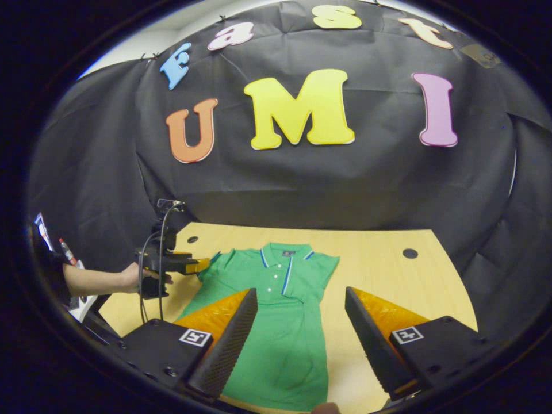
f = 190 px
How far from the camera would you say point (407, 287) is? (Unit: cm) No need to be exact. 35 centimetres
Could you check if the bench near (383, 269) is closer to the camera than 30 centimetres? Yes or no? no
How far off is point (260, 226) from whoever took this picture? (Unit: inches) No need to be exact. 31 inches
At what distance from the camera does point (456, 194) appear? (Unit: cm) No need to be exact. 43 centimetres
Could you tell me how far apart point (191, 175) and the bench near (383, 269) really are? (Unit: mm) 854 millimetres
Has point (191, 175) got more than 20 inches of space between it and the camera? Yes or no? yes
